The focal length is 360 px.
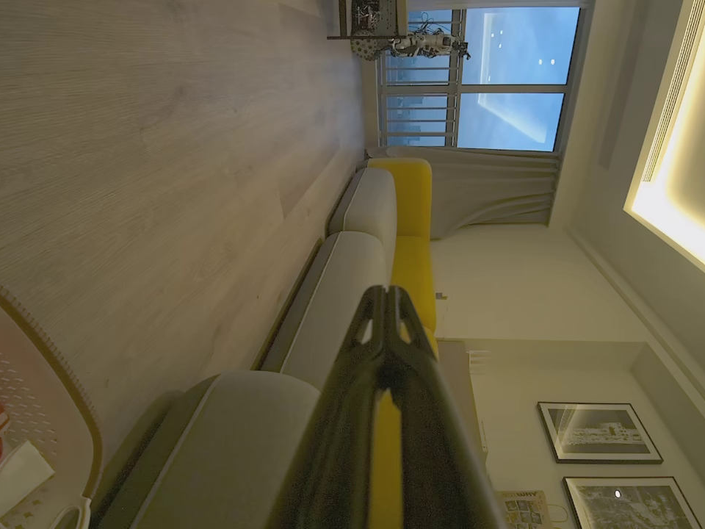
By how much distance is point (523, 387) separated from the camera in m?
2.453

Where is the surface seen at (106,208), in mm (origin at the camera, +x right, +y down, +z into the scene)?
(-406, -94, 631)

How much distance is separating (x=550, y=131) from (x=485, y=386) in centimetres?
296.6

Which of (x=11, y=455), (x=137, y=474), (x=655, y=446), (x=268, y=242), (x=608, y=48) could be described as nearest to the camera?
(x=11, y=455)

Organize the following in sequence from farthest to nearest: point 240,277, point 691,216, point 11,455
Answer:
point 691,216
point 240,277
point 11,455

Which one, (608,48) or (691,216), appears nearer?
(691,216)

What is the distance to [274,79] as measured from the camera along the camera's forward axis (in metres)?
1.319

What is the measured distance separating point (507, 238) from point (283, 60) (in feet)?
10.482

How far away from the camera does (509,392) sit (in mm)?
2420

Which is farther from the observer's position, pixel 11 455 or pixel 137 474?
pixel 137 474

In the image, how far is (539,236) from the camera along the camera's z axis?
12.744 feet

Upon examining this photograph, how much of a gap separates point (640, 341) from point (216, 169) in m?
2.940

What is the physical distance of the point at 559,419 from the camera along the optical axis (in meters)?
2.210

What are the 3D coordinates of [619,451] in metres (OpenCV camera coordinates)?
(1.614, 1.146, 1.997)

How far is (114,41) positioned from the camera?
2.051 feet

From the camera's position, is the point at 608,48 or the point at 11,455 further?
the point at 608,48

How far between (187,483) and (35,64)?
24.87 inches

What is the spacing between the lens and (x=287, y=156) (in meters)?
1.481

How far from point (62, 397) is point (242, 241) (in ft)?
2.441

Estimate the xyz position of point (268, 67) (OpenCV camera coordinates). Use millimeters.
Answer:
(-294, -690, 1263)

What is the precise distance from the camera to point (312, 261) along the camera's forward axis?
1.837 m

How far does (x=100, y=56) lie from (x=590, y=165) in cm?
436.6

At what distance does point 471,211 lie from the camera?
3.843m
